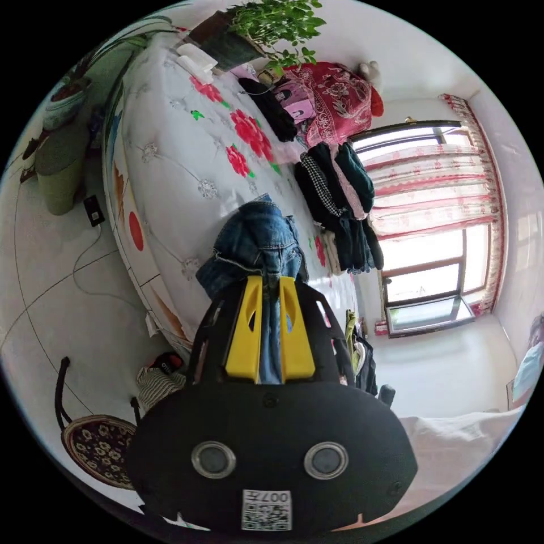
Of point (242, 138) and point (316, 329), is the latter farther from the camera? Write 1 for yes and 0 for no.
0
Of point (415, 275) and point (310, 264), is the latter farther from the camera? Write 1 for yes and 0 for no.
0
Of point (262, 165) and point (377, 209), is the latter farther from the camera? Write 1 for yes and 0 for no.
1
Tell me the distance between point (164, 162) and point (316, 329).
About 24.8 cm apart.
